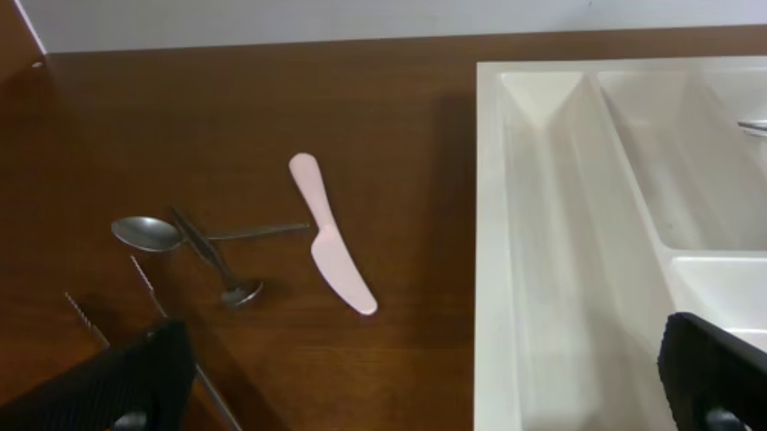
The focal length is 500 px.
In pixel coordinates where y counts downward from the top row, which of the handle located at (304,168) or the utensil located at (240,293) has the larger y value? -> the utensil
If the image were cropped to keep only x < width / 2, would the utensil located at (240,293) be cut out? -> no
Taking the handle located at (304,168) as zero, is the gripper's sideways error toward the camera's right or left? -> right
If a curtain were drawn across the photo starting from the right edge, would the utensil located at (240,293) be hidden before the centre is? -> no
